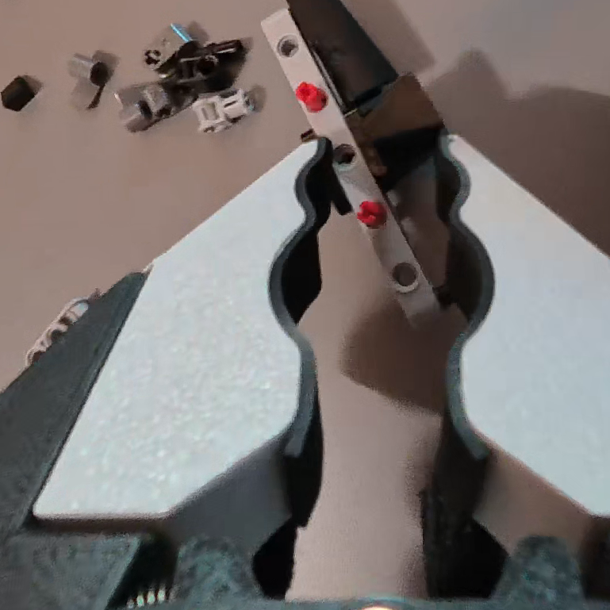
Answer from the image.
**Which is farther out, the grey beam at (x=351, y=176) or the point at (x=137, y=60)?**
The point at (x=137, y=60).

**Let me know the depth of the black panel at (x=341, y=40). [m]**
0.150 m.

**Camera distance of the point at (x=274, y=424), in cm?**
7.5 cm.

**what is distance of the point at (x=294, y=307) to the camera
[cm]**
10.8 cm.

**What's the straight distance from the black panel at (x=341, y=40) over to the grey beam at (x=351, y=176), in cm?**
3.5 cm.

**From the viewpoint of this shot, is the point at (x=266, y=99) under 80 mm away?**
No.

